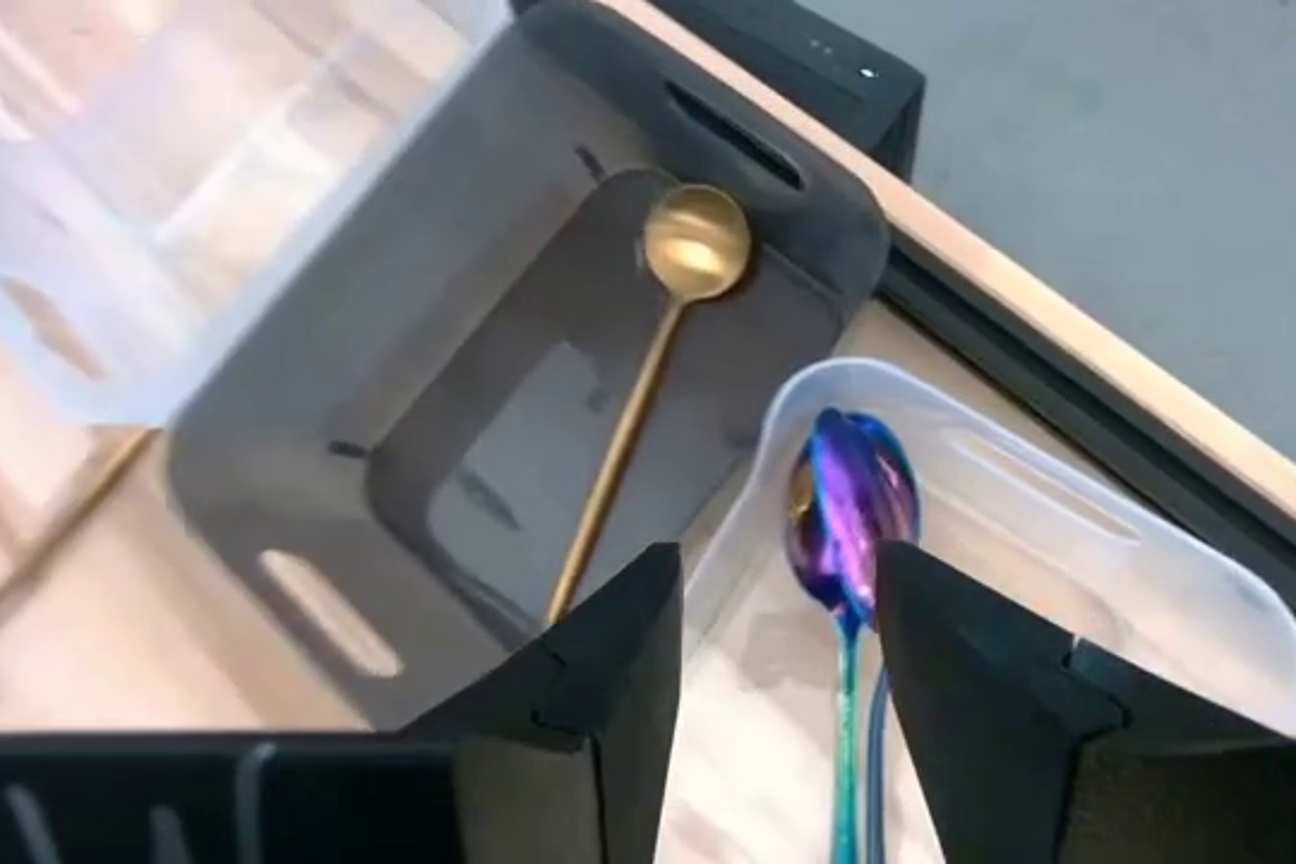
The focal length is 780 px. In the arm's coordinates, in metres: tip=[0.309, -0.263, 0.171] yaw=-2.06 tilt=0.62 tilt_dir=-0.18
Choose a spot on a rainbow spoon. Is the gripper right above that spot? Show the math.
Rainbow spoon: at (848, 538)
Going straight down, the gripper lands at: (837, 592)
Gap right in the picture ≈ 0.003 m
Gap up in the picture ≈ 0.015 m
Picture right, in the arm's axes = (cos(yaw), sin(yaw)) = (cos(-2.06), sin(-2.06)) = (-0.470, -0.883)
Picture up, in the arm's axes = (-sin(yaw), cos(yaw)) = (0.883, -0.470)
Move = gap right · picture right + gap up · picture up = 0.003 · (-0.470, -0.883) + 0.015 · (0.883, -0.470) = (0.012, -0.010) m
Goal = tip + move = (0.309, -0.263) + (0.012, -0.010) = (0.321, -0.273) m
Distance to move = √(0.012² + (-0.010)²) = 0.016 m
Lined up (within 0.02 m)? 0.016 < 0.02, so yes
